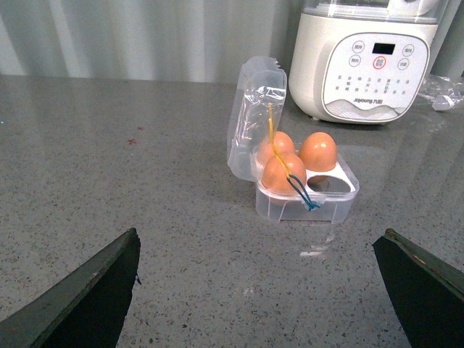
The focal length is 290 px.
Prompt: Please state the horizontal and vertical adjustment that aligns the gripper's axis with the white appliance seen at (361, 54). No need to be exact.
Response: 18cm right, 2cm up

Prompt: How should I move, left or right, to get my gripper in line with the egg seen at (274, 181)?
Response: right

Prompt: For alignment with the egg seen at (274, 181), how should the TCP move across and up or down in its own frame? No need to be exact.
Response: 3cm right, 6cm down

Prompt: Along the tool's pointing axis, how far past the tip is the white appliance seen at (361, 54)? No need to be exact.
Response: approximately 38cm

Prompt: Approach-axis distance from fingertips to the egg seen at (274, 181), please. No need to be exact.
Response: approximately 15cm

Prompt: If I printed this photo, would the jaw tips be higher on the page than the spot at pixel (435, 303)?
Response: yes

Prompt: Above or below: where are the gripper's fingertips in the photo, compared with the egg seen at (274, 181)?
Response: below

